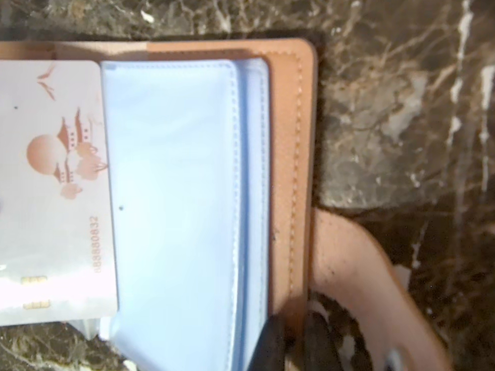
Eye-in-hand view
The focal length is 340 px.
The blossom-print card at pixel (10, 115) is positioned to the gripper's left.
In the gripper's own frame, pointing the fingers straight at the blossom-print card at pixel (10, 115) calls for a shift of 9 centimeters to the left and 5 centimeters up.
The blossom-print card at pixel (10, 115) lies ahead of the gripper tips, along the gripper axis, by 4 centimeters.
